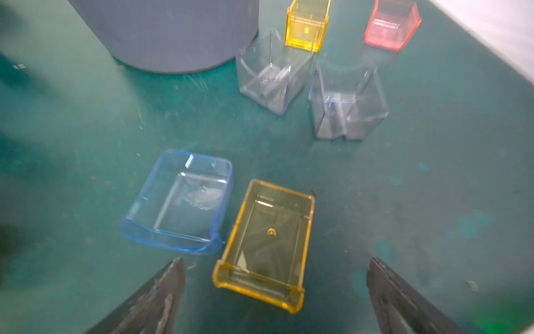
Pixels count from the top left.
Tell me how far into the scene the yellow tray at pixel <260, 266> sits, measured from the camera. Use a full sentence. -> Measured from the camera, the yellow tray at pixel <260, 266> is 5.1 in away.
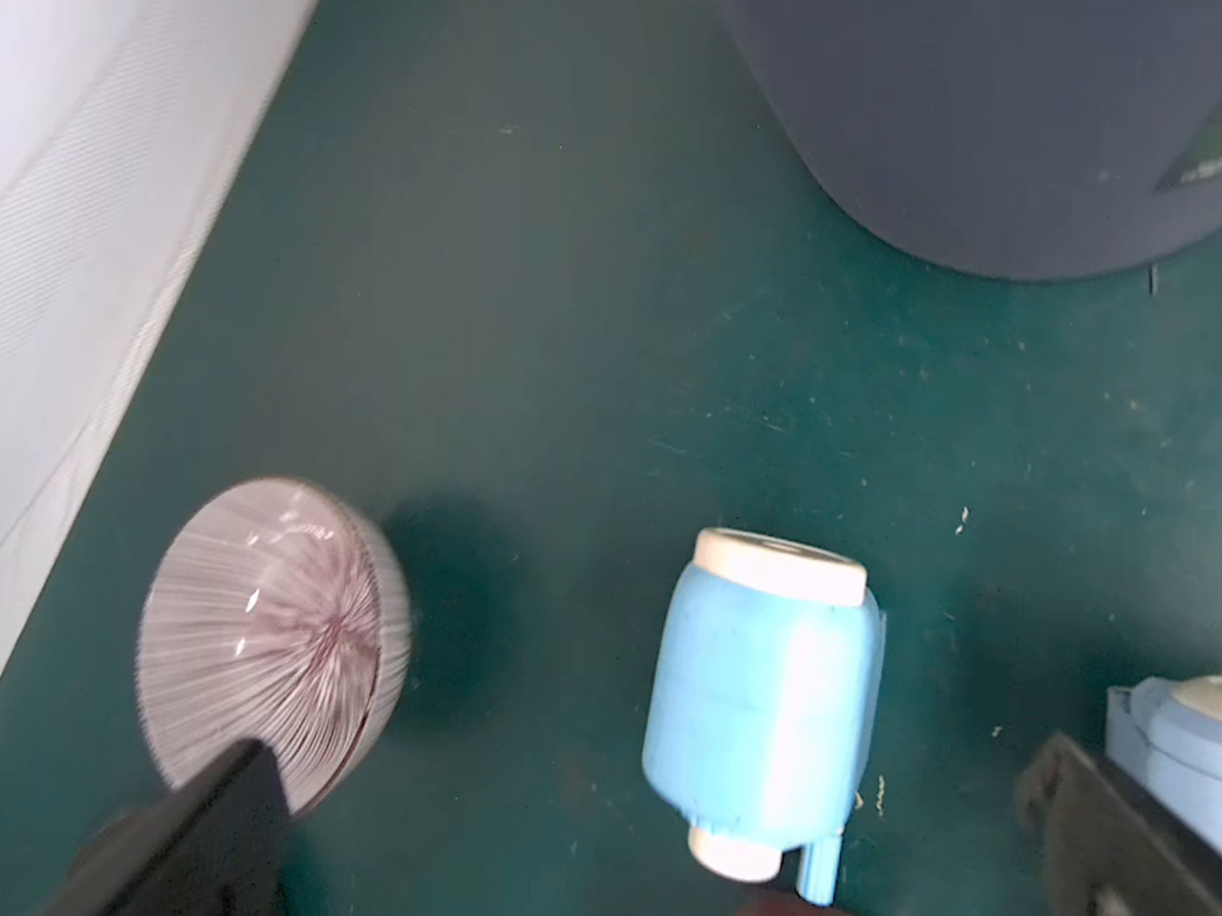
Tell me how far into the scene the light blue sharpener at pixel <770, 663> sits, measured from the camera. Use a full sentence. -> Measured from the camera, the light blue sharpener at pixel <770, 663> is 7.9 in away.
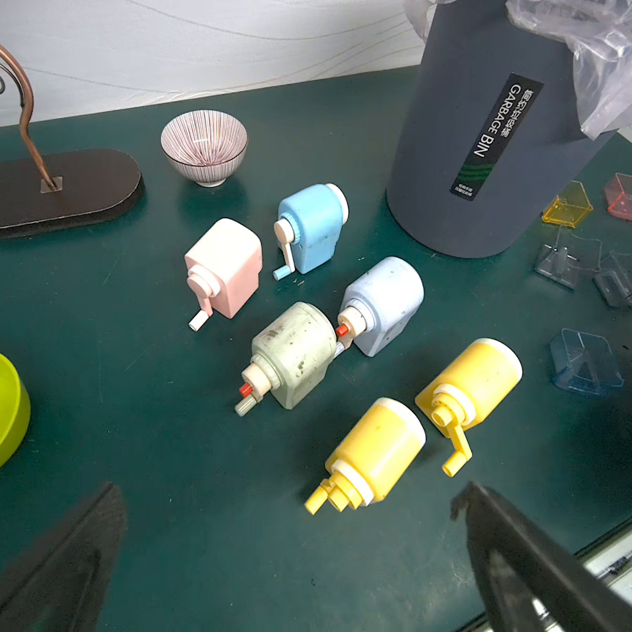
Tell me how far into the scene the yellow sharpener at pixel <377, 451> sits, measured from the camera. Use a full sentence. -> Measured from the camera, the yellow sharpener at pixel <377, 451> is 10.0 in away.
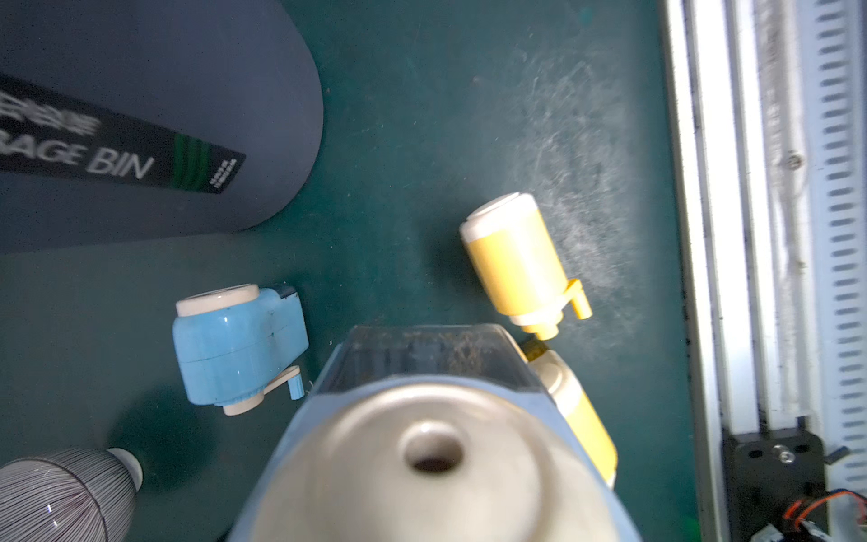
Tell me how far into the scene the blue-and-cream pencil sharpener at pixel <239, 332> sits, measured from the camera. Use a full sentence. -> Measured from the camera, the blue-and-cream pencil sharpener at pixel <239, 332> is 7.8 in away.
